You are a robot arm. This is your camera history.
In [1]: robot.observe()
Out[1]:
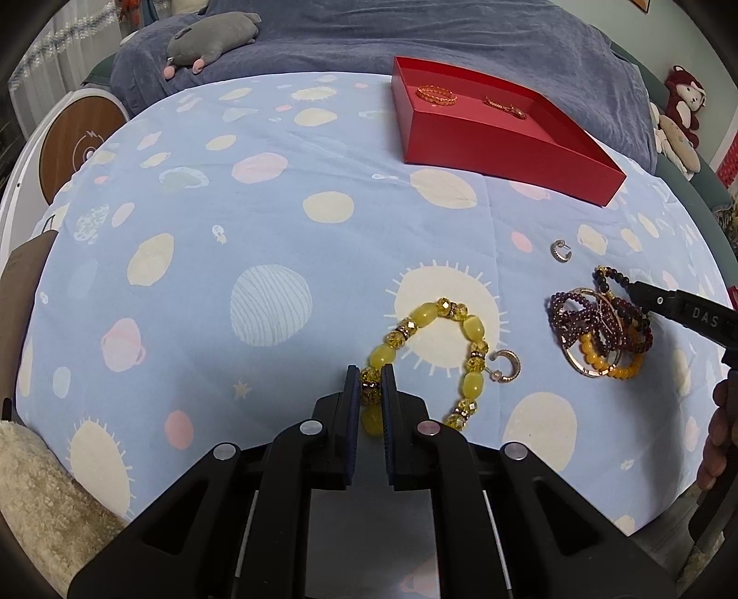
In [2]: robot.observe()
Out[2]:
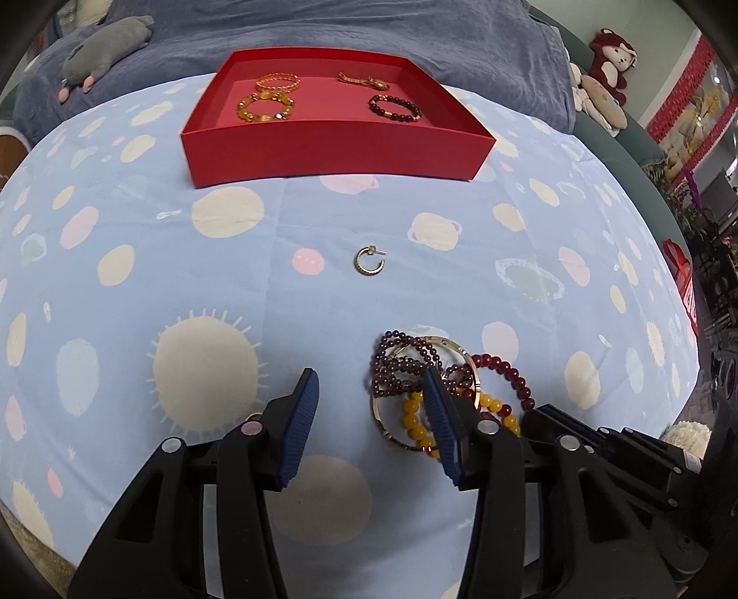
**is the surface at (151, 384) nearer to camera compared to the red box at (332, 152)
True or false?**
True.

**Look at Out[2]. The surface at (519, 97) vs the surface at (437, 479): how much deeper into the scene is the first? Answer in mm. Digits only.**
603

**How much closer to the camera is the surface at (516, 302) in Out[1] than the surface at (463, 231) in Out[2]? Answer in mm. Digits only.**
47

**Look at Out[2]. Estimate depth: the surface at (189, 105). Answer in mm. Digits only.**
226

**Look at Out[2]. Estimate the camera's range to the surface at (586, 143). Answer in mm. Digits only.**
804

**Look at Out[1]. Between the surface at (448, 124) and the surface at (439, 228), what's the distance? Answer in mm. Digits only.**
85

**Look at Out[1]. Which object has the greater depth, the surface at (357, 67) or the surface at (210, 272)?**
surface at (357, 67)

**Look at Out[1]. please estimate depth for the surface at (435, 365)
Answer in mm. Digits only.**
131

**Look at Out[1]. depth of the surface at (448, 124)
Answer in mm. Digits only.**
176

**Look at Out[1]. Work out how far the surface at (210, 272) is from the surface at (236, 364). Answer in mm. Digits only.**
61

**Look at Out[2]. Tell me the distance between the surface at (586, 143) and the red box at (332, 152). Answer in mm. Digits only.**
1267

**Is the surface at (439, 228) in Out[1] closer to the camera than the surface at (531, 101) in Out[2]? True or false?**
True.

